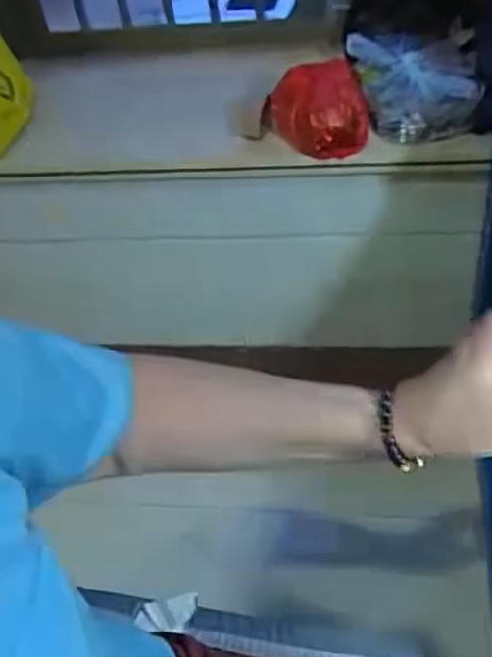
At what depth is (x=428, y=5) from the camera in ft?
4.67

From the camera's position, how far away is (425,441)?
1.103ft

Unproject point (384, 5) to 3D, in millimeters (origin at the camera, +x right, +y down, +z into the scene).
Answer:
(301, -698, 1474)

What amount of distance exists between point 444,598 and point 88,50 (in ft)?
4.50

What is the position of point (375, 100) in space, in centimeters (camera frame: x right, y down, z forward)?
(23.3, -40.8, 122.0)

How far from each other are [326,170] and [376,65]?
233 mm

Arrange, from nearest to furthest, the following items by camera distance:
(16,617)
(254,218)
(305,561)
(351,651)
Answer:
1. (16,617)
2. (351,651)
3. (305,561)
4. (254,218)

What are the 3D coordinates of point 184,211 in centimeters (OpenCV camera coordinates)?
(-11.7, -22.7, 133.9)

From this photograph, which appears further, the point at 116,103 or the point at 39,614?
the point at 116,103

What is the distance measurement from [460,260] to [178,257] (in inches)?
22.55

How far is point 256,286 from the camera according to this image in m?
1.48

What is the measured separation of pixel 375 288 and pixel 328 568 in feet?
1.91

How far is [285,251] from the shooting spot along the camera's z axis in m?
1.39

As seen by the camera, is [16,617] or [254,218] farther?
[254,218]

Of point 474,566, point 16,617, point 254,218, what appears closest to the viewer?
point 16,617

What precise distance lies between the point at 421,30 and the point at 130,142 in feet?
2.36

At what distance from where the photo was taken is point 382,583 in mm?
1119

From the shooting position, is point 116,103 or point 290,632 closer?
point 290,632

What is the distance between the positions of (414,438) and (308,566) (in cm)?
90.3

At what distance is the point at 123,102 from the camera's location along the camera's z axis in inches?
64.17

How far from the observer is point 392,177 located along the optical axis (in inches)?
47.51

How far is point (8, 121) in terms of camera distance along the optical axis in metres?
1.37

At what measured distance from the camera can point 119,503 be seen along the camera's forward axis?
51.42 inches
